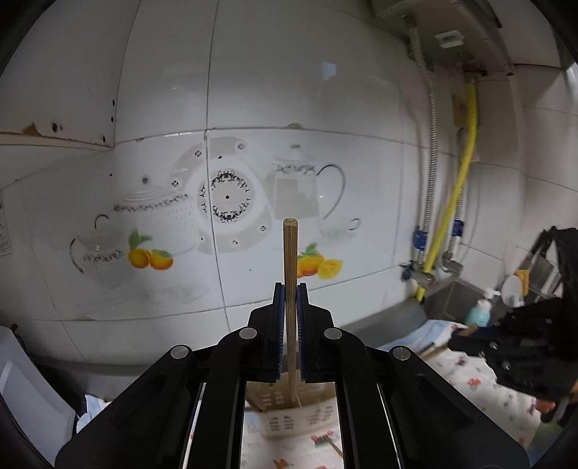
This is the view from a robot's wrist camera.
From the camera, how far is the point at x=173, y=223? (in millimeters) A rough figure will do.
Answer: roughly 255 mm
The point at x=270, y=362 is how far from the camera? (in millimeters) A rough figure will do.
Answer: roughly 69 mm
So how far away from us is the point at x=244, y=104 in this picture? (in millimeters) A rough figure will do.
Answer: roughly 244 mm
is the point at x=378, y=153 further away than 580 mm from cam
Reply YES or NO.
Answer: NO
What's the distance from my viewpoint to the point at x=199, y=332? (in millimeters) A rough figure will do.
Answer: roughly 311 mm
Estimate how far from the lens the point at x=236, y=316 is. (in millimeters) A rough figure will do.
Answer: roughly 327 mm
